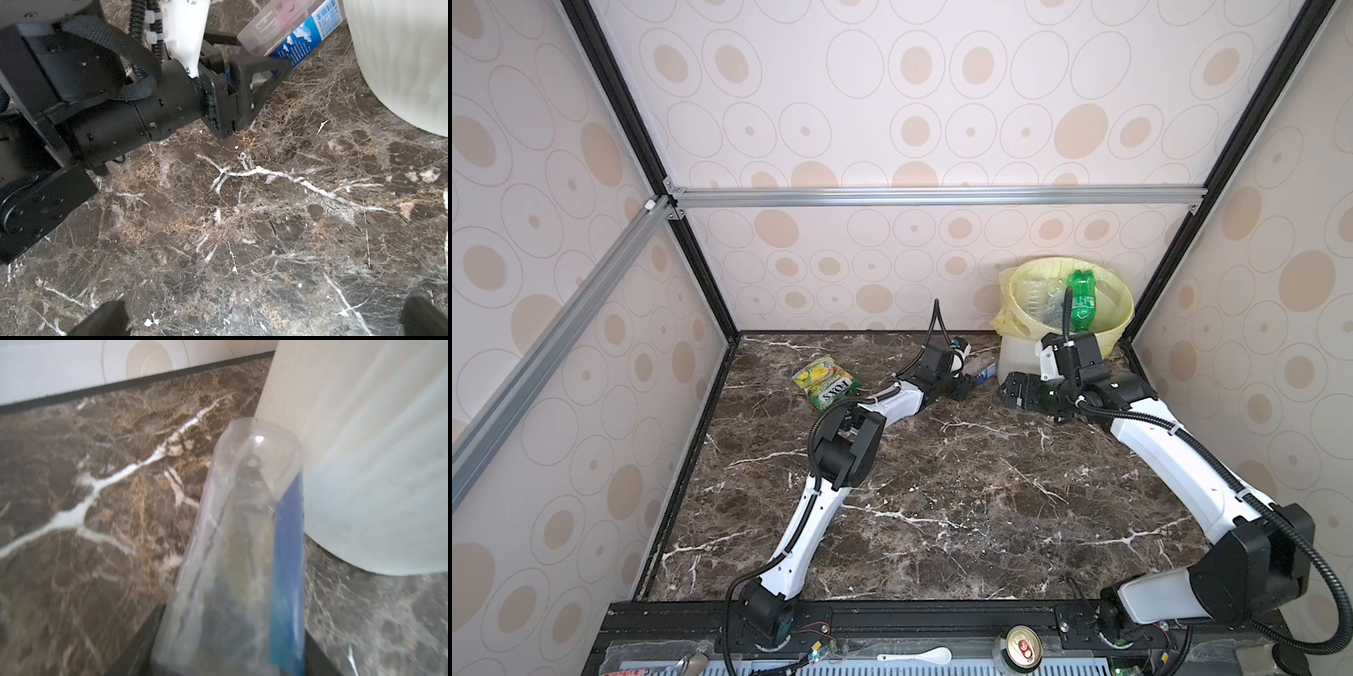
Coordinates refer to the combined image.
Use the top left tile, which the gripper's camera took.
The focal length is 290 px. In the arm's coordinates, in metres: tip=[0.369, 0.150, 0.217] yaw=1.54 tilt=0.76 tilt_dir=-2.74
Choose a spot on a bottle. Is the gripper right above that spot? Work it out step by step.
Bottle: at (297, 26)
Going straight down, the gripper lands at: (338, 249)
Error right in the image ≈ -0.020 m
Error up in the image ≈ 0.198 m
Image right, in the arm's axes = (cos(yaw), sin(yaw)) = (cos(1.54), sin(1.54)) = (0.031, 1.000)
Image up, in the arm's axes = (-sin(yaw), cos(yaw)) = (-1.000, 0.031)
Move = error right · image right + error up · image up = -0.020 · (0.031, 1.000) + 0.198 · (-1.000, 0.031) = (-0.199, -0.014) m
New position = tip + move = (0.369, 0.150) + (-0.199, -0.014) = (0.170, 0.136) m
Length of the move = √((-0.199)² + (-0.014)²) = 0.199 m
Lined up (within 0.02 m)? 0.199 ≥ 0.02, so no
